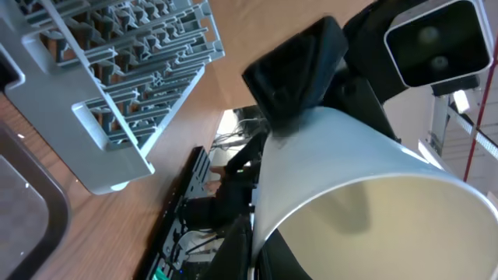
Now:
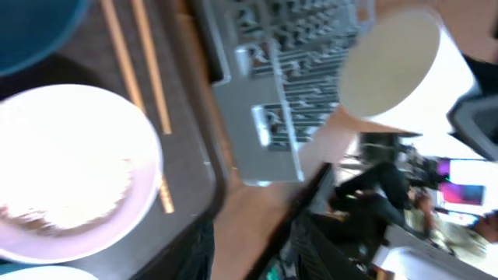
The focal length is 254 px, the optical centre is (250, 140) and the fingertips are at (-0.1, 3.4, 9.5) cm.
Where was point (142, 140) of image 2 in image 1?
out of view
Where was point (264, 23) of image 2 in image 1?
[50, 9]
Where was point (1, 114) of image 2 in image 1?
out of view
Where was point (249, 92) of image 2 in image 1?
[58, 89]
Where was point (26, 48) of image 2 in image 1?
out of view
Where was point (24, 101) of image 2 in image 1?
out of view
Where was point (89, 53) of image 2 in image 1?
out of view
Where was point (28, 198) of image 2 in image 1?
out of view
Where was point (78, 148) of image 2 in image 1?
out of view
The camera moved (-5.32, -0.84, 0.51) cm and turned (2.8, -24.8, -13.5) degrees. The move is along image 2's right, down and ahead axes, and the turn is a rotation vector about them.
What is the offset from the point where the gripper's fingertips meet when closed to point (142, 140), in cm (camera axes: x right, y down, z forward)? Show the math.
Match in image 1: out of view, so can't triangulate
Depth by eye ~ 21.7 cm
Right of the camera = (x - centre x) * depth / focal length = (142 - 250) * 21.7 / 254 = -9.2 cm
Down from the camera = (y - centre y) * depth / focal length = (140 - 140) * 21.7 / 254 = 0.0 cm
Offset = (right, down, depth) - fingertips = (-9.2, 0.0, 21.7) - (-0.1, 3.4, 9.5) = (-9.1, -3.4, 12.2) cm
Between the fingers? no
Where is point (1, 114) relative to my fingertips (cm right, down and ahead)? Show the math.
Match in image 1: out of view, so can't triangulate
Depth by eye ~ 14.8 cm
Right of the camera ~ -14.8 cm
Down from the camera ~ -1.5 cm
Offset = (right, down, depth) - fingertips = (-14.8, -1.5, 14.8) - (-0.1, 3.4, 9.5) = (-14.7, -4.9, 5.3) cm
Between the fingers? no
